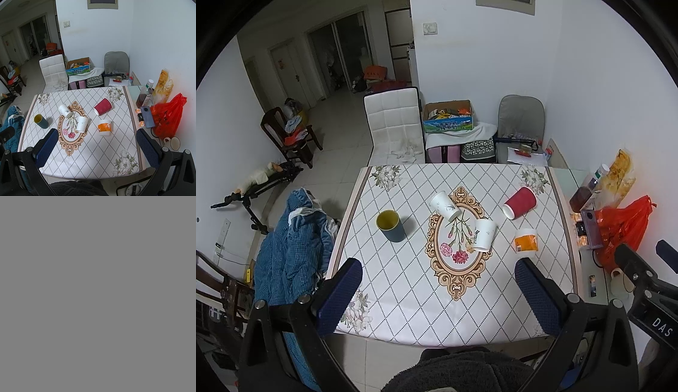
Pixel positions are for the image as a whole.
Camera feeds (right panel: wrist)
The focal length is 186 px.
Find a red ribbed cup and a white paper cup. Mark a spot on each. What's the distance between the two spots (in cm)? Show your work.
Red ribbed cup: at (520, 202), depth ~ 57.2 cm
White paper cup: at (445, 205), depth ~ 59.2 cm
Difference across the image ~ 25.1 cm
Depth difference = 59.2 - 57.2 = 2.0 cm
Straight-line distance = sqrt(difference across the image**2 + depth difference**2) = sqrt(25.1**2 + 2.0**2) = 25.2 cm
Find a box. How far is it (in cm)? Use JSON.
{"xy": [448, 116], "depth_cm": 120.9}
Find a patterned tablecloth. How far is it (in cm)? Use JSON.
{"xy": [406, 286], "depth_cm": 50.7}
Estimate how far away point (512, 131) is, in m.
1.251
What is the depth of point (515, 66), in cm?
90.7
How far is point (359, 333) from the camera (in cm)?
42.2
